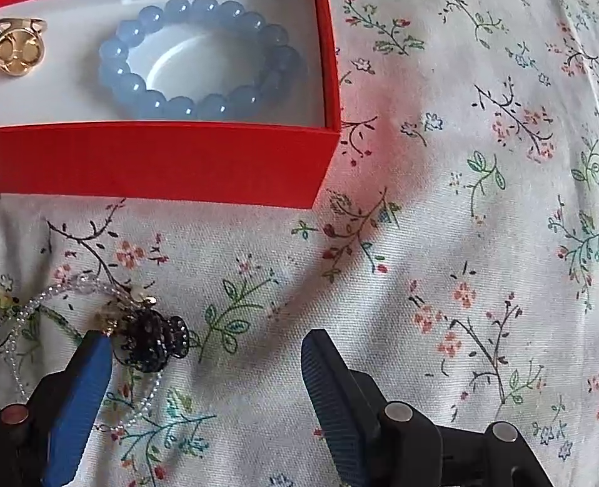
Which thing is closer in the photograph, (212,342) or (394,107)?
(212,342)

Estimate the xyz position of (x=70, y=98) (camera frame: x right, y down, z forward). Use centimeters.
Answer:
(-8.4, -5.7, 12.0)

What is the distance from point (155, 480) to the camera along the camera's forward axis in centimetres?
12.0

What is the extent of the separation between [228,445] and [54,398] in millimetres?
78

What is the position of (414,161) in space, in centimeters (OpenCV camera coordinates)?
(5.0, -3.4, 15.6)

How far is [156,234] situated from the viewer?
14.3 centimetres

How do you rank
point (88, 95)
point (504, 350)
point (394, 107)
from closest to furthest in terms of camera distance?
point (88, 95) → point (504, 350) → point (394, 107)

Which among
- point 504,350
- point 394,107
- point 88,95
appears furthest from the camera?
point 394,107

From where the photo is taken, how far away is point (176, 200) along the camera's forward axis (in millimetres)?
145

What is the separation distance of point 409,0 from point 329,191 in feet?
0.442

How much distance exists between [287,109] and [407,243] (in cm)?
6.9

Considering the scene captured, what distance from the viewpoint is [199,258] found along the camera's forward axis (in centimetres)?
14.4

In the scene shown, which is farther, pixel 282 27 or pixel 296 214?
pixel 296 214

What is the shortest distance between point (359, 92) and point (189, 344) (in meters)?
0.136

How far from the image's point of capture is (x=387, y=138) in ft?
0.536

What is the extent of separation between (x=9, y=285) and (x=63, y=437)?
10.6 cm

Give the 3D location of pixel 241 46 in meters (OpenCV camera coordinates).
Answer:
(-0.019, -0.075, 0.131)

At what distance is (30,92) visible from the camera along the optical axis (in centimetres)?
11.8

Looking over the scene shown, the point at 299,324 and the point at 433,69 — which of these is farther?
the point at 433,69

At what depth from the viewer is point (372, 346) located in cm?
14.1

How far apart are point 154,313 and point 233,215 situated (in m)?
0.049

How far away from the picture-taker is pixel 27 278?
0.437ft

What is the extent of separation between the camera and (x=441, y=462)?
64 mm
